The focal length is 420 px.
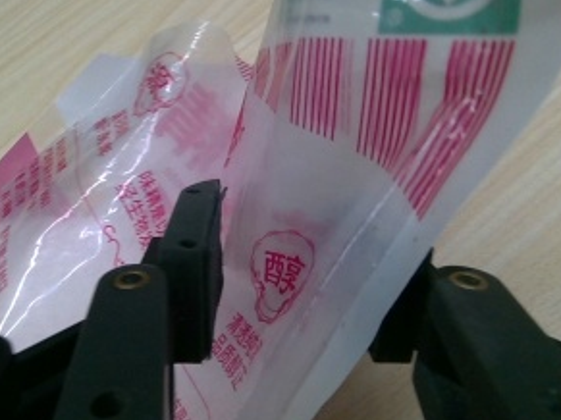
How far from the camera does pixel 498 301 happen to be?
0.234 ft

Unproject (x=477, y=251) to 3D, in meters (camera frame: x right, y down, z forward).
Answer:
(0.056, 0.012, 0.125)

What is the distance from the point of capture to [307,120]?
8.2 centimetres

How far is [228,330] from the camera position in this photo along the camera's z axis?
9.9 centimetres

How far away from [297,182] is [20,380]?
58 millimetres

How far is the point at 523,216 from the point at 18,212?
170 millimetres

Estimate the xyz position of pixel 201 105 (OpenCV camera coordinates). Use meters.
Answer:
(-0.031, -0.041, 0.164)

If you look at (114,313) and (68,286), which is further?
(68,286)

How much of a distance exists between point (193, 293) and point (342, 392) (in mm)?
62

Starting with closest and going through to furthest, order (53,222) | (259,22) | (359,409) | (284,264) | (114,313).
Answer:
(114,313) → (284,264) → (359,409) → (53,222) → (259,22)

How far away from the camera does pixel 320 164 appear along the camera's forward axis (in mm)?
82

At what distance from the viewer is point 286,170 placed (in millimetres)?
86

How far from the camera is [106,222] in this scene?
14.6 centimetres

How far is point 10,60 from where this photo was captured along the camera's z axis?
20.4 cm

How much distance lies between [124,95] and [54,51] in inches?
2.30

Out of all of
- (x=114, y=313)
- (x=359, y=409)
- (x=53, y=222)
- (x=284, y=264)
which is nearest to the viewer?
(x=114, y=313)

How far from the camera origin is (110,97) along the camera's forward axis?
0.177 meters

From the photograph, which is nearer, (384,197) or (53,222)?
(384,197)

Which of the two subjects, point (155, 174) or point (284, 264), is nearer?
point (284, 264)

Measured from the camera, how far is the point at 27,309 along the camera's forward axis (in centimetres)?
12.3

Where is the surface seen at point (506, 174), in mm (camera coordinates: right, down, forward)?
(68, -11, 132)

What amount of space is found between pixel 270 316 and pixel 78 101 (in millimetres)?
145

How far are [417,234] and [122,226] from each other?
10.5 centimetres
